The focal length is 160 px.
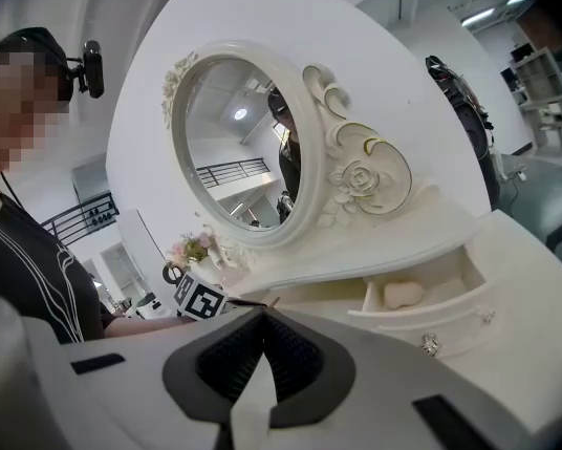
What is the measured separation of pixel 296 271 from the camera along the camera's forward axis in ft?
1.146

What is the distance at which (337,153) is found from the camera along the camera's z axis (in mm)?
285

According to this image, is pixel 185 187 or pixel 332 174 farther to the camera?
pixel 185 187

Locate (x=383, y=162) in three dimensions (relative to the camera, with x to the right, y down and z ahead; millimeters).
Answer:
(180, -110, 248)

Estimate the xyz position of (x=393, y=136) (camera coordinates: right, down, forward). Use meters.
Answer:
(0.216, -0.167, 0.251)

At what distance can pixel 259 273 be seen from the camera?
516mm

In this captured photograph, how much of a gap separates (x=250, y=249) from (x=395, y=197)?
0.435m

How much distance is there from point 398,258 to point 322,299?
22.2cm

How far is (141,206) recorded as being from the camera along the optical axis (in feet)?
3.854

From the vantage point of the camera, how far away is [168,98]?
0.411 metres

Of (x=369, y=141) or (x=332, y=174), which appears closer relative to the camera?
(x=369, y=141)

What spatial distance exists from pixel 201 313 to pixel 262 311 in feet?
0.643

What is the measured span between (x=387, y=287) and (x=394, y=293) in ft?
0.044

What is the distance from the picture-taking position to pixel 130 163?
980 millimetres

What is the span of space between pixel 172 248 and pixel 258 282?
428mm

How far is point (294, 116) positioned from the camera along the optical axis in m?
0.285

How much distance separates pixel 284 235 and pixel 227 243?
284mm

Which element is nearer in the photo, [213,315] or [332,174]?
[213,315]

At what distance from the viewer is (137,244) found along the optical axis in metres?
1.251

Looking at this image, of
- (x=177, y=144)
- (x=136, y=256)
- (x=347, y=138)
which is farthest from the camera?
(x=136, y=256)

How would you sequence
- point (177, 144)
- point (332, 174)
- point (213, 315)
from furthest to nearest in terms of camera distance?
1. point (177, 144)
2. point (332, 174)
3. point (213, 315)

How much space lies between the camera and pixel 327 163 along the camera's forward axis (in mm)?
301

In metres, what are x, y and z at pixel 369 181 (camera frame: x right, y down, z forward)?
(0.158, -0.077, 0.264)
